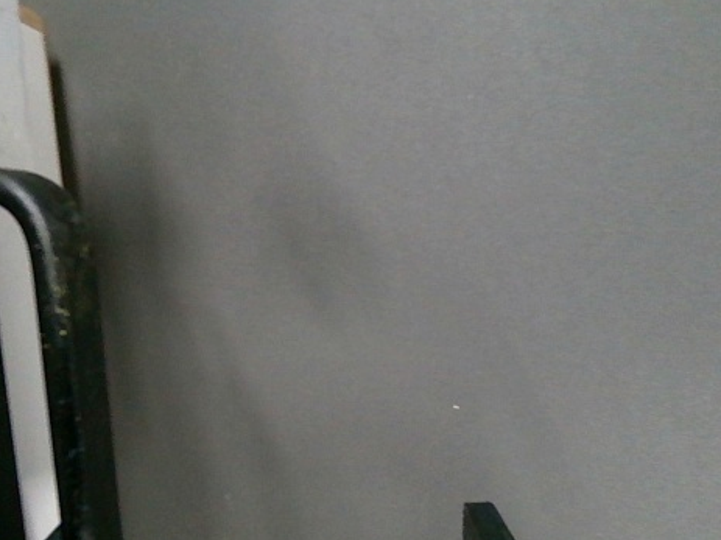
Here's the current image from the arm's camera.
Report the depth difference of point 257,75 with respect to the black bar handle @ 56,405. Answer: Around 0.154 metres, I think.
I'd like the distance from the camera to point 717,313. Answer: Estimated at 0.245 metres.
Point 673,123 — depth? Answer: Close to 0.243 metres.
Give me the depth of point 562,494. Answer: 0.257 metres, roughly.
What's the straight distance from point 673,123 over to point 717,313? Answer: 0.077 metres
